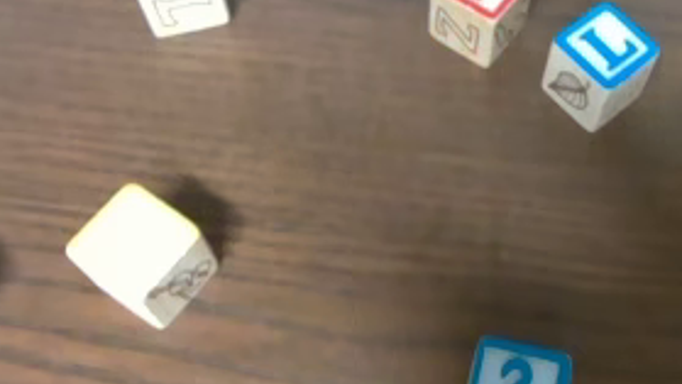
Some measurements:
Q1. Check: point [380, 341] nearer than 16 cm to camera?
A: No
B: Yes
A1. A: No

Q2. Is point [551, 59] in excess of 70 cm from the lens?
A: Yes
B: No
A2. B: No

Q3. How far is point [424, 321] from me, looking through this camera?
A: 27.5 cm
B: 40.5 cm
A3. A: 27.5 cm

